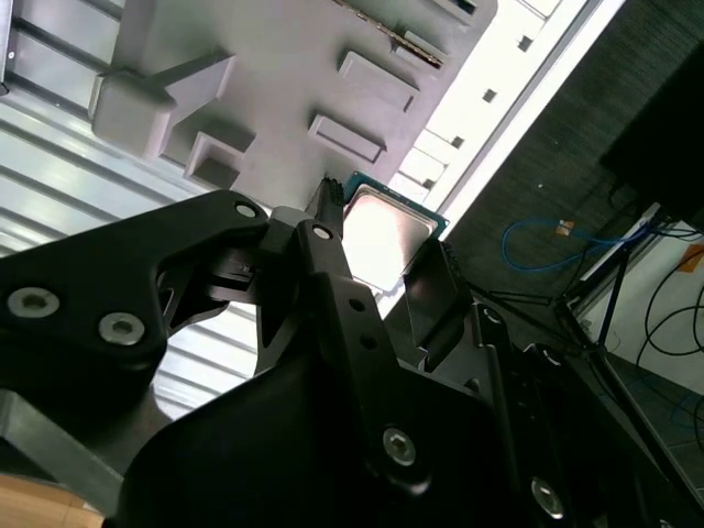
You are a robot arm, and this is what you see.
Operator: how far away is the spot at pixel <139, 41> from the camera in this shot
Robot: 29.6 cm
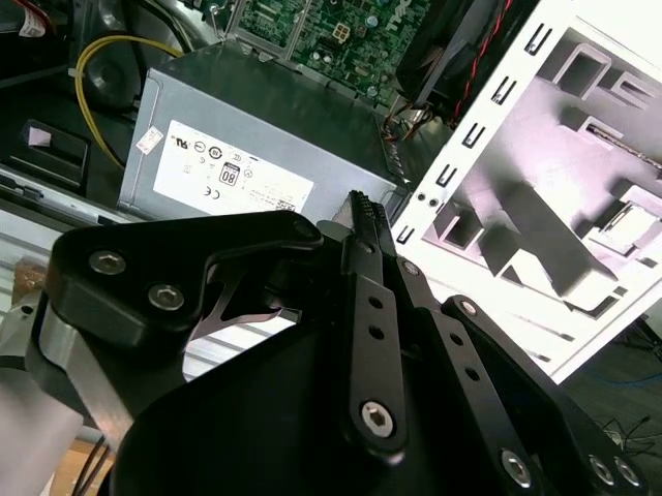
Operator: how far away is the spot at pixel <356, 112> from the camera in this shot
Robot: 30.7 cm
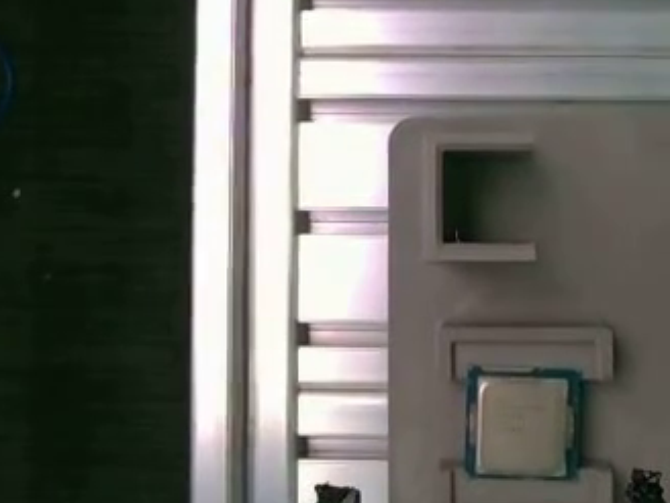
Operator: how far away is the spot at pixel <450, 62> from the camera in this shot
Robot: 28.3 cm
